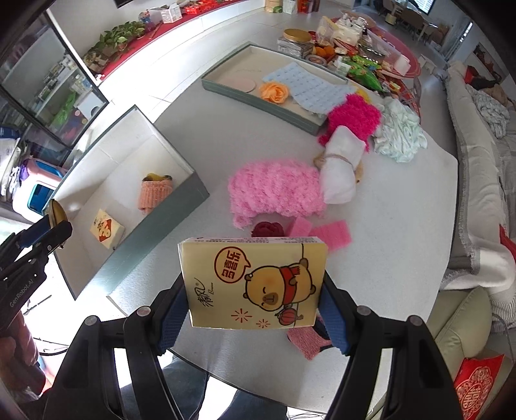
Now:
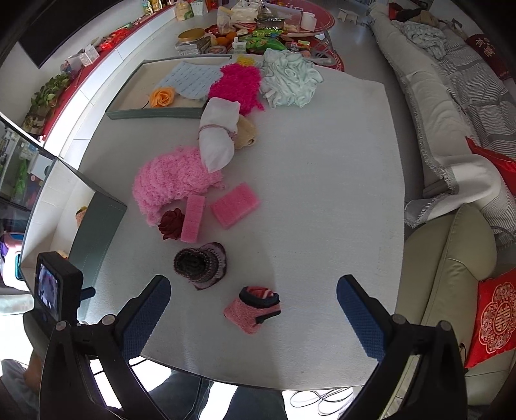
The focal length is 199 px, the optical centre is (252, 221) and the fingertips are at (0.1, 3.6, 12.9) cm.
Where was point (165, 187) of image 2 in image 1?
[279, 200]
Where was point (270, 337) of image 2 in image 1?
[313, 363]
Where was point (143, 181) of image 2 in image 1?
[254, 182]
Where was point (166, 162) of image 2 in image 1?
[287, 174]
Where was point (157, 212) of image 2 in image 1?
[250, 217]
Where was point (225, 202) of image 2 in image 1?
[323, 233]
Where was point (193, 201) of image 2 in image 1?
[300, 223]
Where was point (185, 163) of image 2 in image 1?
[305, 183]
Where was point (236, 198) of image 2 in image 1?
[334, 233]
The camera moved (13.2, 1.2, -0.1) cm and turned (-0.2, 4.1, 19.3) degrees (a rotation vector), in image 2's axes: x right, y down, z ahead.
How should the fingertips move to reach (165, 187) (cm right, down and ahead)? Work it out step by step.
Match in image 1: (279, 200)
Lens distortion: too large to triangulate
Depth ~ 26.7 cm
Right of the camera ~ -12.6 cm
Down from the camera ~ -4.8 cm
From the fingertips = (right, down, depth) - fingertips = (-12.6, -4.8, 26.7) - (0.1, 3.6, 12.9) = (-12.7, -8.4, 13.8) cm
Between the fingers? no
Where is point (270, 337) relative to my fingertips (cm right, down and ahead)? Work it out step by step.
Match in image 1: (313, 363)
Lens distortion: too large to triangulate
Depth ~ 27.8 cm
Right of the camera ~ 2.8 cm
Down from the camera ~ 18.6 cm
From the fingertips = (right, down, depth) - fingertips = (2.8, 18.6, 27.8) - (0.1, 3.6, 12.9) = (2.7, 15.0, 14.9) cm
Between the fingers? no
